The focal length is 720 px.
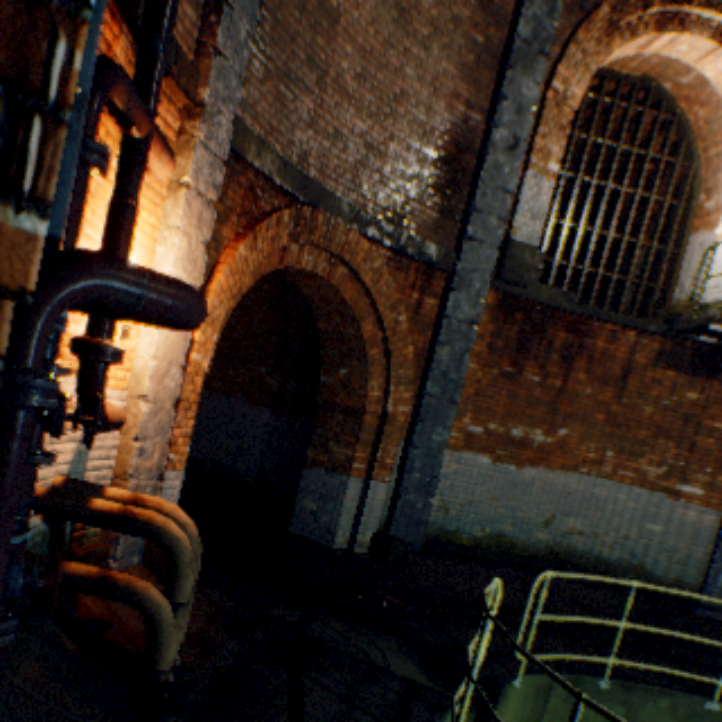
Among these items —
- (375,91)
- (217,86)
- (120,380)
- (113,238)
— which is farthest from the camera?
(375,91)

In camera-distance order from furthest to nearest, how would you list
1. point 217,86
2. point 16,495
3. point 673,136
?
1. point 673,136
2. point 217,86
3. point 16,495

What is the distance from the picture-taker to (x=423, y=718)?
5.88 meters

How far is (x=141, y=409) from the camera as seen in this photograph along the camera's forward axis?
6.42 m

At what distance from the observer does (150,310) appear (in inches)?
126

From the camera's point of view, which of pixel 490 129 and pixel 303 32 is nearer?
pixel 303 32

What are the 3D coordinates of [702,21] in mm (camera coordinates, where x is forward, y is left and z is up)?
(12797, -4974, 4871)

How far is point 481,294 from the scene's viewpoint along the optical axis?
448 inches

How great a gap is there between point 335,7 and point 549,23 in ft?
12.9

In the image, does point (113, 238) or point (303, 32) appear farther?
point (303, 32)

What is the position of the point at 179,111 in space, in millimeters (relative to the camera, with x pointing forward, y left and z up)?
(6593, 1618, 2083)

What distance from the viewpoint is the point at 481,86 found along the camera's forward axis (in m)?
11.3

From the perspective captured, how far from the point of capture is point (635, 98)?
16.2 metres

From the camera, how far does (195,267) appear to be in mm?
6961

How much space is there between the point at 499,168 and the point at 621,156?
7607mm

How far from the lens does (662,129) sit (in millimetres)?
16311

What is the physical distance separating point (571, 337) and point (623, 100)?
258 inches

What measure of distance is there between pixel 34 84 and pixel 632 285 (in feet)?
57.4

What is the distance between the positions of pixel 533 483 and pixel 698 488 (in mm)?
2647

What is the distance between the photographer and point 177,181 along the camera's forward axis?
21.6 feet

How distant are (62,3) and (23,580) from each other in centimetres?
320

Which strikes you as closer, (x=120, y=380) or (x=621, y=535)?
(x=120, y=380)

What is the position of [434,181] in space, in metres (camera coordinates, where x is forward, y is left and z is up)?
(10.94, -0.92, 2.36)
